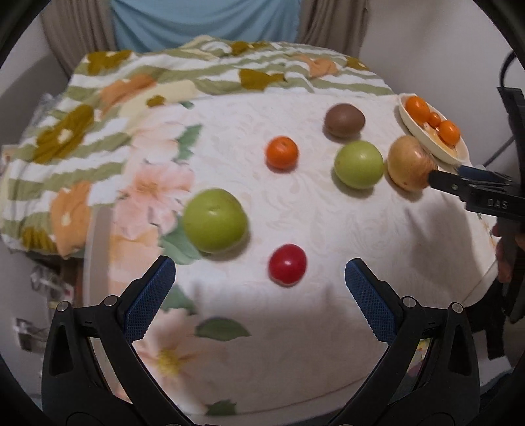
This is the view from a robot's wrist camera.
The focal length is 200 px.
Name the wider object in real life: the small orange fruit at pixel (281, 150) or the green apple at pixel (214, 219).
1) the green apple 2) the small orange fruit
1)
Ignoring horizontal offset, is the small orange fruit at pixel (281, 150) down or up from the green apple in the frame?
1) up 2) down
1)
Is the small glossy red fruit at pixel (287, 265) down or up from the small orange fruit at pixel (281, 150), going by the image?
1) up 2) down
2)
